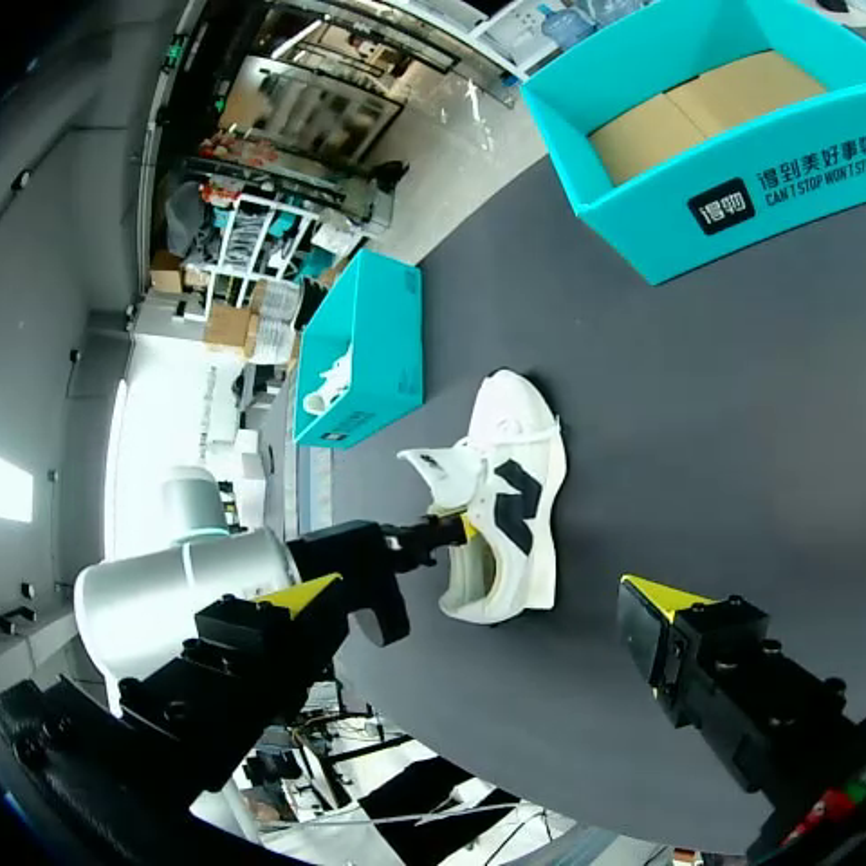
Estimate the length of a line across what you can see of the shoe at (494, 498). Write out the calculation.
True size: about 22.5 cm
Opposite edges: (472, 417), (525, 609)
Apparent size = sqrt((525 - 472)^2 + (609 - 417)^2) = 199 px
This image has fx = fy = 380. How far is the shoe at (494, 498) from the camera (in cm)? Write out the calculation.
Distance from the camera = focal length * true size / apparent size = 380 * 22.5 / 199 = 43.0 cm
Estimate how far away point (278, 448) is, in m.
1.625
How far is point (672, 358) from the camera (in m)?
0.329
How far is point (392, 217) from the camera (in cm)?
285.6
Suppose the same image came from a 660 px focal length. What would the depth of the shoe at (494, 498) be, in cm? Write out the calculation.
Distance from the camera = focal length * true size / apparent size = 660 * 22.5 / 199 = 74.6 cm
